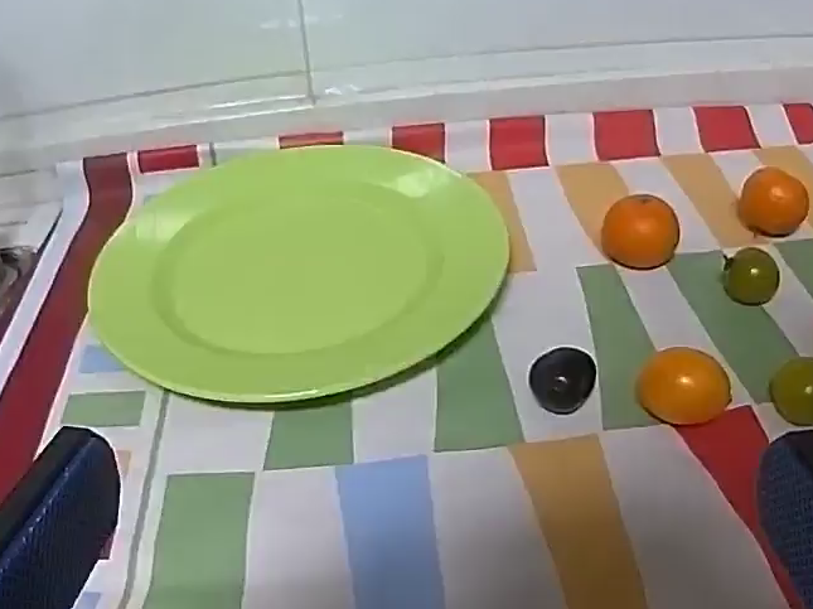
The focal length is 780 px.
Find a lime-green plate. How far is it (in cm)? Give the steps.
Position in the image: (317, 271)
Endpoints: (89, 304), (507, 244)
Size in the image = √((507 - 89)² + (304 - 244)²) = 422 px
True size ≈ 21.6 cm
Depth = focal length × true size / size in the image = 780 × 21.6 / 422 = 39.9 cm
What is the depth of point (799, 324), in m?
0.349
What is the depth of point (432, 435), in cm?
30.9
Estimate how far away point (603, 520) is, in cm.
26.6
